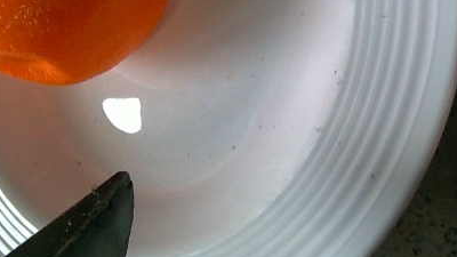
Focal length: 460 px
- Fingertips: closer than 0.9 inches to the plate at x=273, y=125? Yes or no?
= no
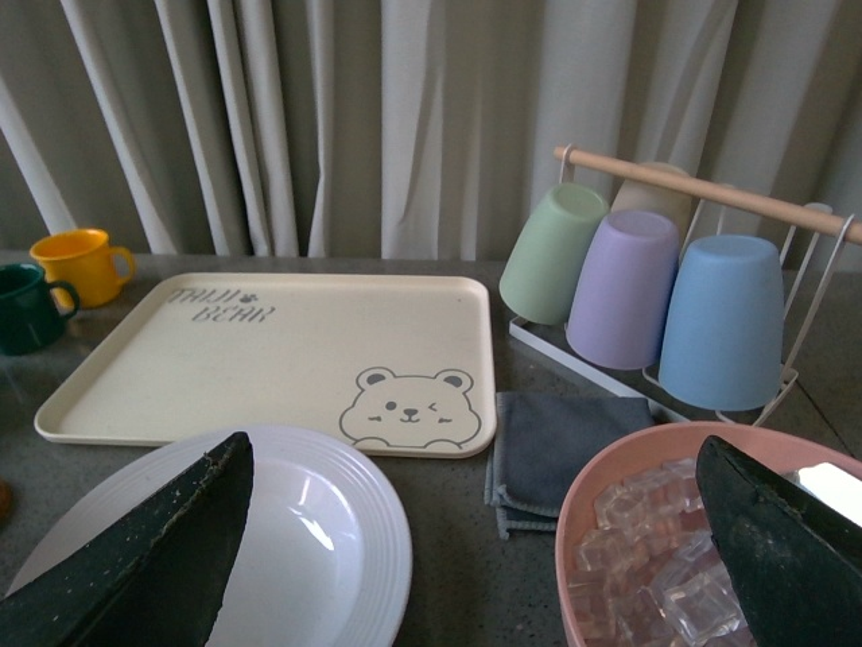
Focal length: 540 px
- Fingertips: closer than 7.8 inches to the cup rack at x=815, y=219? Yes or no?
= no
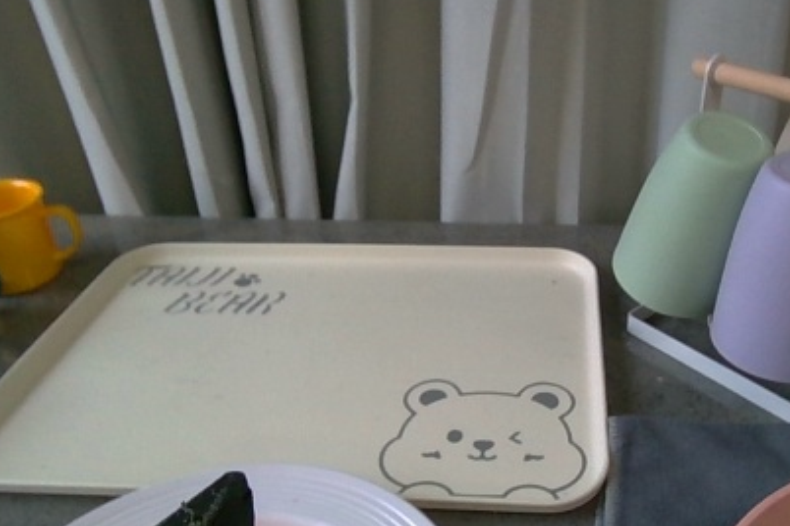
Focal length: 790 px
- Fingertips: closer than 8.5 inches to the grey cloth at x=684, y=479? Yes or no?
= no
